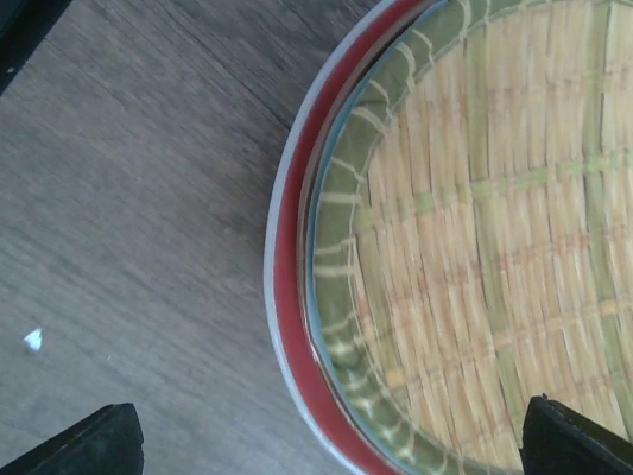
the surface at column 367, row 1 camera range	6.9 inches.
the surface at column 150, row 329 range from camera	6.8 inches.
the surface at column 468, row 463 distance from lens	6.0 inches.
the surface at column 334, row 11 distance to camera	6.8 inches.
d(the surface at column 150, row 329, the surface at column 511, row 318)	5.2 inches.
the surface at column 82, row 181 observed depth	6.4 inches.
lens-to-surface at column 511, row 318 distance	6.4 inches.
